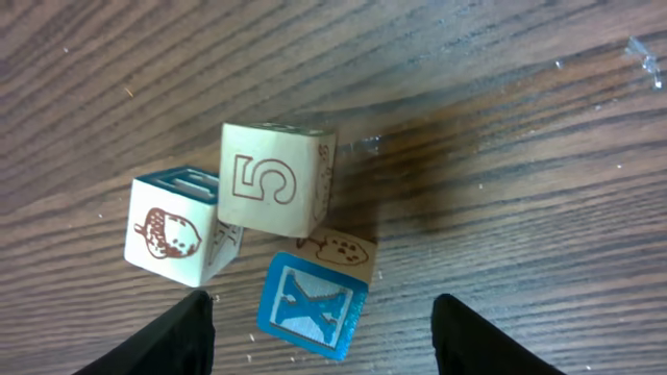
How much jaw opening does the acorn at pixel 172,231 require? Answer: Approximately 19mm.
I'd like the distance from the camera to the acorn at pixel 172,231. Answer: It's 110mm away.
